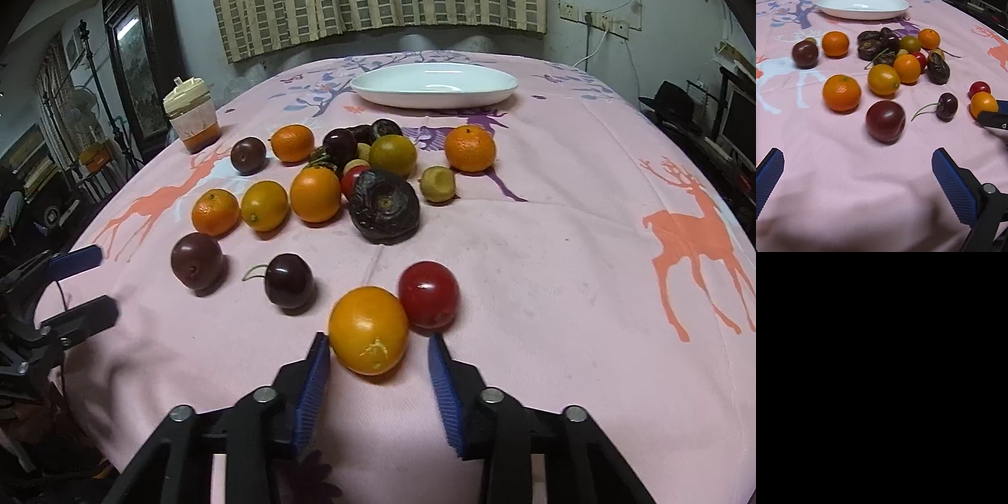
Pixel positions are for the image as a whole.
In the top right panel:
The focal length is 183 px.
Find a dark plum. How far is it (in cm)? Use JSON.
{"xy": [885, 121], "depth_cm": 15.7}
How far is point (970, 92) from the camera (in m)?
0.216
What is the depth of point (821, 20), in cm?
39.6
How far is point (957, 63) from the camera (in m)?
0.284
